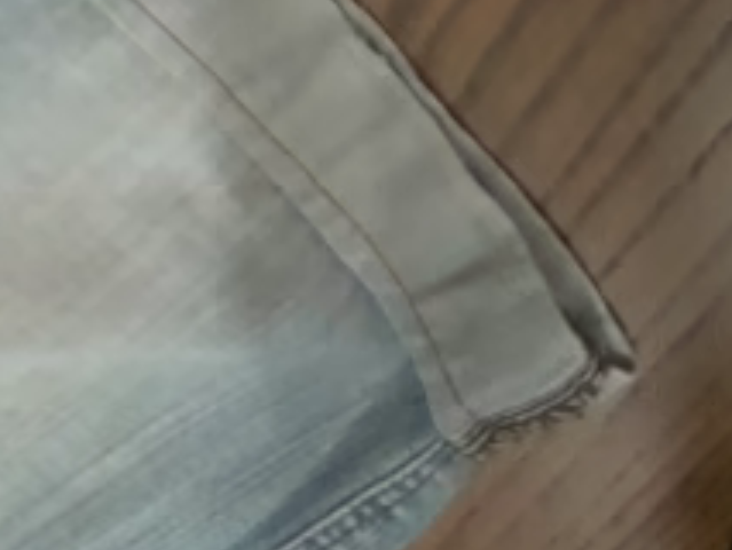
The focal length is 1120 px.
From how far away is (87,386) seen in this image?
24.2 cm

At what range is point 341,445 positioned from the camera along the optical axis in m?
0.244

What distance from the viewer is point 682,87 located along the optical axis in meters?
0.207

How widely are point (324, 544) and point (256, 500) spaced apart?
0.018 metres

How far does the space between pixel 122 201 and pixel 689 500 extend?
0.426 feet

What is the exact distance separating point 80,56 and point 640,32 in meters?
0.104

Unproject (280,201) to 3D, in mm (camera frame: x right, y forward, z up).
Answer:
(-18, 221, 15)

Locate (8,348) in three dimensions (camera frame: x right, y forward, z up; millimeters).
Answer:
(-79, 240, -16)

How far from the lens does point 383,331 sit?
23.2cm

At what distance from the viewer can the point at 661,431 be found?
0.777 feet

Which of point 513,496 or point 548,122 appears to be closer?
point 548,122

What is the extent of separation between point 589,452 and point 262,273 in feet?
0.247

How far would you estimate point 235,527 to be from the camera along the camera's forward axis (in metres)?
0.255

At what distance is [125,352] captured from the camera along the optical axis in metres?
0.238

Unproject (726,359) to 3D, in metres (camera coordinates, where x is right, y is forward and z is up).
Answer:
(0.068, 0.229, -0.015)

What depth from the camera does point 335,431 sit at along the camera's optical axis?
24.2 cm

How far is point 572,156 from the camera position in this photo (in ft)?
0.700

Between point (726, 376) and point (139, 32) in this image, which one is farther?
point (726, 376)

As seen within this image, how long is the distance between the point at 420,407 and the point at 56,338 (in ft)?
0.258

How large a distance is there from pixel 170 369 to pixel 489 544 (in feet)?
0.254

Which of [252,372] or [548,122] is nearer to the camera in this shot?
[548,122]
